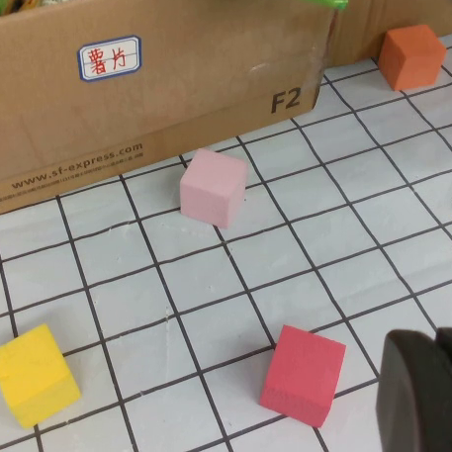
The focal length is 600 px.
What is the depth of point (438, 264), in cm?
40.0
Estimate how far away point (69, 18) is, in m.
0.324
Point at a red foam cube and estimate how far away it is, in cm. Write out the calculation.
Location: (303, 375)
Edge pixels: (290, 416), (317, 335)
Size in the image = sqrt((317 - 290)^2 + (416 - 335)^2) = 85 px
Real size ≈ 4.7 cm
Depth = focal length * real size / size in the image = 600 * 4.7 / 85 = 33.2 cm
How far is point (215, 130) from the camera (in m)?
0.453
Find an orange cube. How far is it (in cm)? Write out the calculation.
Location: (412, 53)
Edge pixels: (379, 62), (445, 52)
Size in the image = sqrt((445 - 379)^2 + (62 - 52)^2) = 67 px
Real size ≈ 5.3 cm
Depth = focal length * real size / size in the image = 600 * 5.3 / 67 = 47.5 cm
